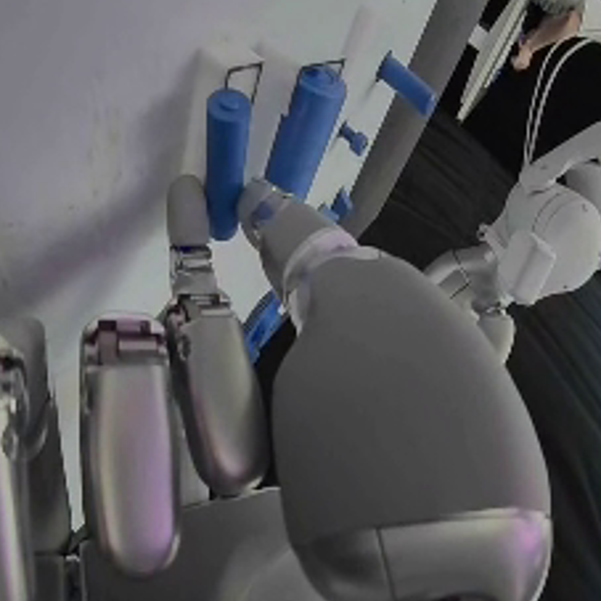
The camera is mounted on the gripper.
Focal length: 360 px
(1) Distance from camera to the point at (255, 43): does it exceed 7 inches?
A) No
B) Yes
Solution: A
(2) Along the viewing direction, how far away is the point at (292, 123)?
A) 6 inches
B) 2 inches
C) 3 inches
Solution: A
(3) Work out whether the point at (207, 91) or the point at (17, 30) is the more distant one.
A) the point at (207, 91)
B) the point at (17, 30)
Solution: A
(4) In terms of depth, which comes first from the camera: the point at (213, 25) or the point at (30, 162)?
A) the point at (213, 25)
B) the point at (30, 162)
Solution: B
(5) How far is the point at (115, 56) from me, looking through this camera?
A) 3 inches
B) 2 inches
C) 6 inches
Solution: A
